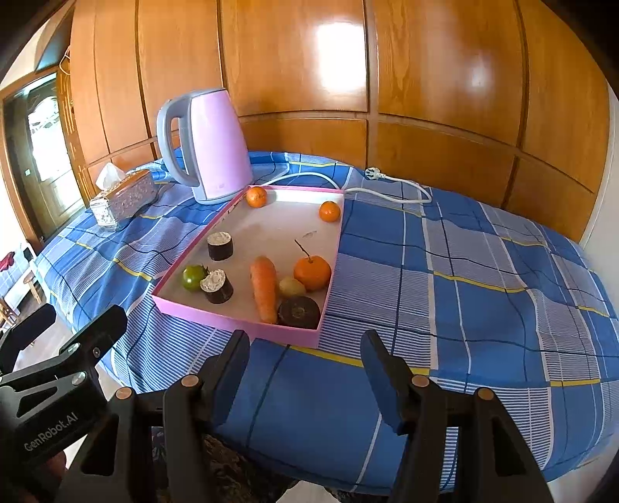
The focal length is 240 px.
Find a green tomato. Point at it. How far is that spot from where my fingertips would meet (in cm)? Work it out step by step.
Where the fingertips would meet: pixel (306, 334), depth ~ 12.9 cm
Green tomato: pixel (194, 274), depth ~ 25.0 cm
Forward = object depth - fingertip depth = 25.0 - 12.9 = 12.1 cm
Right of the fingertips ~ -12.5 cm
Down from the fingertips ~ -3.0 cm
Straight-line distance = sqrt(forward**2 + right**2 + down**2) = sqrt(12.1**2 + (-12.5)**2 + (-3.0)**2) = 17.7 cm
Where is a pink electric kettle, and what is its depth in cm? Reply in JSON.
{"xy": [213, 147], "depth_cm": 39.3}
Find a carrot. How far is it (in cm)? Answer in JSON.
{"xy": [263, 274], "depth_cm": 25.1}
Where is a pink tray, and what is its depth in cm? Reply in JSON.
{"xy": [269, 229], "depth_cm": 36.5}
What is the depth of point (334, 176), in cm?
52.8
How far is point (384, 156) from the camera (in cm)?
50.7
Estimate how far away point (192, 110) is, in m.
0.334
